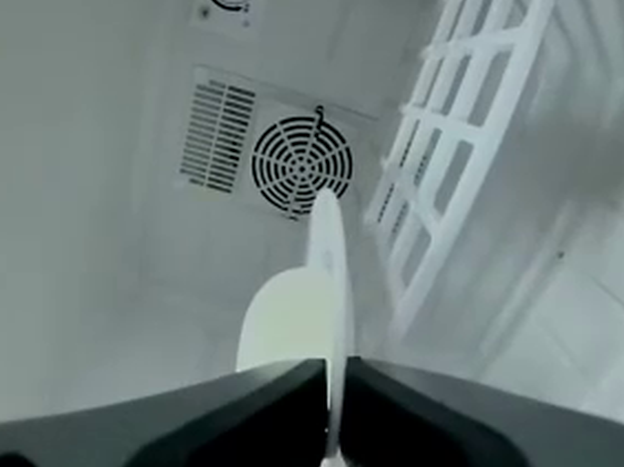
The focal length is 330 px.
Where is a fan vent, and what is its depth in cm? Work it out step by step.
Position in the image: (284, 164)
Endpoints: (256, 188), (344, 136)
Size in the image = sqrt((344 - 256)^2 + (188 - 136)^2) = 102 px
Physical size ≈ 8.2 cm
Depth = focal length * physical size / size in the image = 330 * 8.2 / 102 = 26.5 cm
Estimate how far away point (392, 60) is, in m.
0.241
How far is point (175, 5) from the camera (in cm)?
21.7
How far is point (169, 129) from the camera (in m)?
0.251
